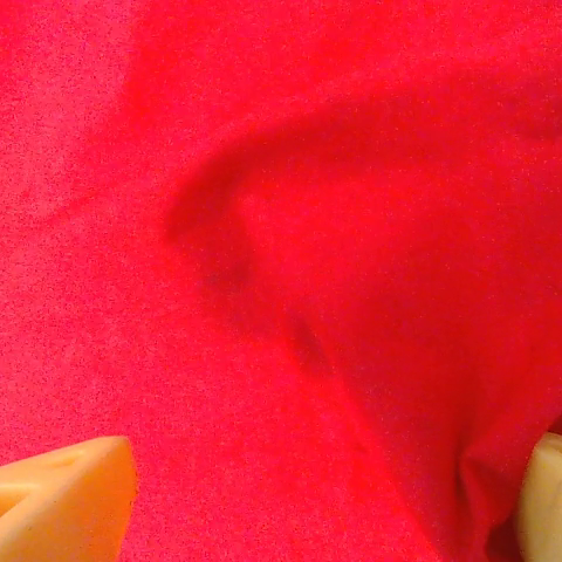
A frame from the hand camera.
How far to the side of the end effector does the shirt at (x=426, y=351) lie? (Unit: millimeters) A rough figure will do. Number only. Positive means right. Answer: +24
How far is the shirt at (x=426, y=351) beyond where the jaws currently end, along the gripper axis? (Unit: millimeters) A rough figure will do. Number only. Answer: 12
